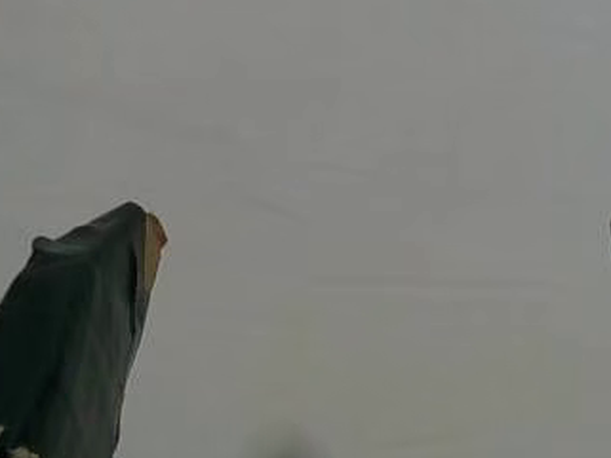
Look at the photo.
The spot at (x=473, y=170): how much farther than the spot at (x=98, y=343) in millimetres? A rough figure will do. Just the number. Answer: 174
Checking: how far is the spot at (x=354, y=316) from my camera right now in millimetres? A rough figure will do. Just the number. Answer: 223
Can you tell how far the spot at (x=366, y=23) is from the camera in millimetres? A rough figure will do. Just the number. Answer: 308
